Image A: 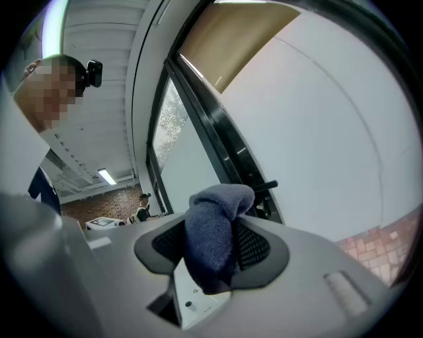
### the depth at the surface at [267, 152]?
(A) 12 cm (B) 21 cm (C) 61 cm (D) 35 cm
D

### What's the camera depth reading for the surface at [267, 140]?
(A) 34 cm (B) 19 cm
A

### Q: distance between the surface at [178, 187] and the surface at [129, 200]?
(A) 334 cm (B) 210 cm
A

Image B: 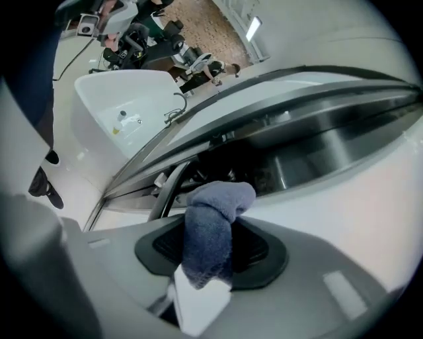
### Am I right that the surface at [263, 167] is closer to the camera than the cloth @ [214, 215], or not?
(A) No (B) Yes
A

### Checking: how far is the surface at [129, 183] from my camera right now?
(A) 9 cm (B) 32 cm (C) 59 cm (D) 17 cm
B

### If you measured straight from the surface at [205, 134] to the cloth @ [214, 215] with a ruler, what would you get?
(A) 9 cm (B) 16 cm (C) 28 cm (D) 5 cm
B

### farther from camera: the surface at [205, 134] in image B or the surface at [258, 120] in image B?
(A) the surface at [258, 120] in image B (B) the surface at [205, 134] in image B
B

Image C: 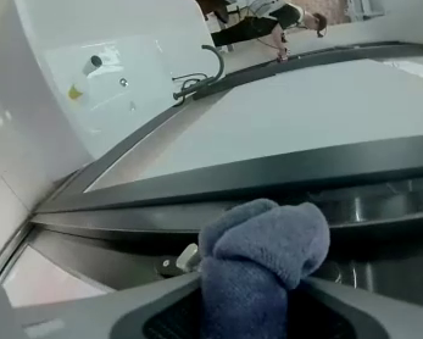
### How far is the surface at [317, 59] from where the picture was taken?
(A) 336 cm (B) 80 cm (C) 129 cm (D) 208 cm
C

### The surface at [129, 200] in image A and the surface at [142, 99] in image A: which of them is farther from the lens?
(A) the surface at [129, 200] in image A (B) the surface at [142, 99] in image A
A

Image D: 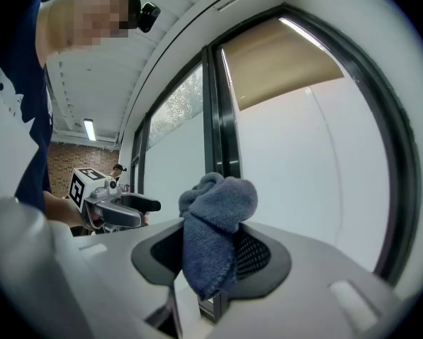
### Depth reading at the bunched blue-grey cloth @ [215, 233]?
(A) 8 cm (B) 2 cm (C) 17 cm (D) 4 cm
A

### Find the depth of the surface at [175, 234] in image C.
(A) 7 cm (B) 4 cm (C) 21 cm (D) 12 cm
C

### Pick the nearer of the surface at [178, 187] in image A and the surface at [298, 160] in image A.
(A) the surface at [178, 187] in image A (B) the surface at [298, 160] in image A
B

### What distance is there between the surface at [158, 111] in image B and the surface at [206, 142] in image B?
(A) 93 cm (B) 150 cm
B

